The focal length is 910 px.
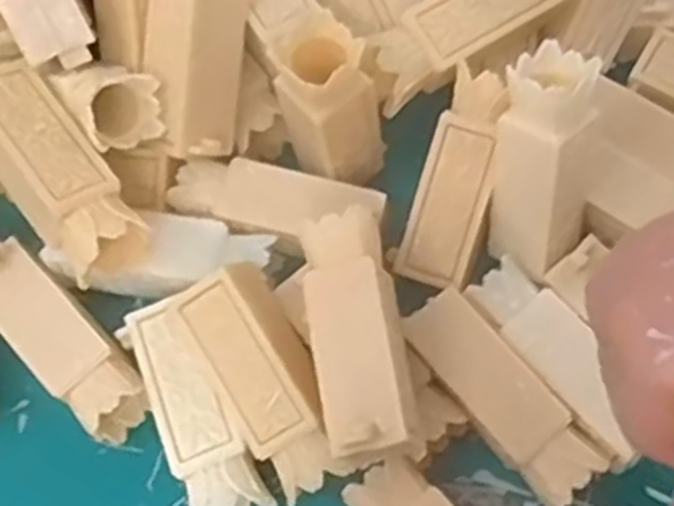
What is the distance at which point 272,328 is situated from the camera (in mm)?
238

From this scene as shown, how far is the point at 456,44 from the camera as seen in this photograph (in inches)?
9.83

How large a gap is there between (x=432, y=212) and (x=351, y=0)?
72 mm

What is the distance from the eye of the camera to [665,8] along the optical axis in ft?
0.875

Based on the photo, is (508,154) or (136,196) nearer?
(508,154)

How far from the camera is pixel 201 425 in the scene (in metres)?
0.243

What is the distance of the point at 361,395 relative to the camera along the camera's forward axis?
0.720ft

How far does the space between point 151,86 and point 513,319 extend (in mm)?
118

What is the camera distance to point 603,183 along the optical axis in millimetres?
252

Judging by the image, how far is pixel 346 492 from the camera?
0.233m

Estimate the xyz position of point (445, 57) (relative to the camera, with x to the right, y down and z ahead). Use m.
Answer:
(0.030, -0.054, 0.250)

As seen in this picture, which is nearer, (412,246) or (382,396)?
(382,396)

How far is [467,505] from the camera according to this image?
245 mm

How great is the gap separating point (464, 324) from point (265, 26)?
0.328 feet

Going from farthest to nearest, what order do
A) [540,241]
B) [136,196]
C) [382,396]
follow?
[136,196]
[540,241]
[382,396]

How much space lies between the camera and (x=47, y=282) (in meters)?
0.263

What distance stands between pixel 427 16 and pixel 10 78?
114 mm

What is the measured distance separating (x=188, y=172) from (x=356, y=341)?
79 mm

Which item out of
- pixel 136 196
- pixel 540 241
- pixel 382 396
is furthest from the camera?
pixel 136 196

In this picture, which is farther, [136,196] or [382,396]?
[136,196]

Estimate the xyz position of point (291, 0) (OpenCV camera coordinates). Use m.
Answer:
(-0.013, -0.072, 0.262)

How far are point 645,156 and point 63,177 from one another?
159mm

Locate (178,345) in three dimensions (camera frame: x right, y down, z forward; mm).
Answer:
(-42, 25, 251)
